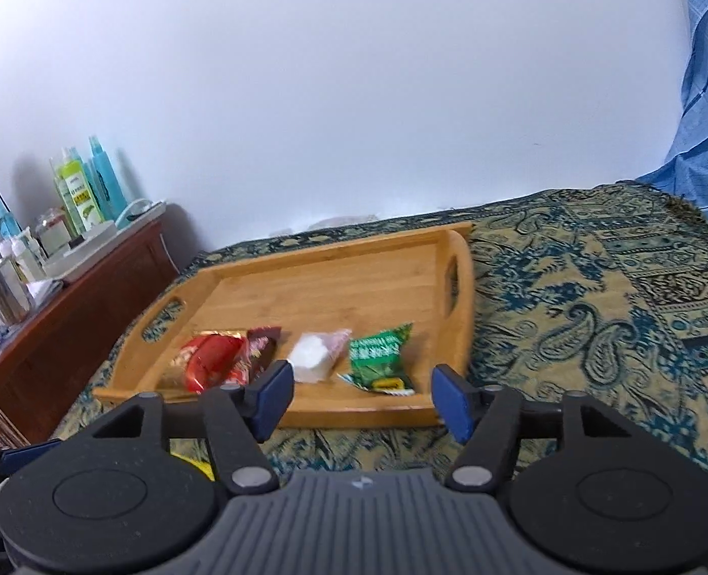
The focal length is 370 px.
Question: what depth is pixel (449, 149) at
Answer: 0.551 m

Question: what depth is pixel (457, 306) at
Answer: 0.268 m

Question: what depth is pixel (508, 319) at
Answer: 0.285 m

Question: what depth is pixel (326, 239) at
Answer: 0.561 m

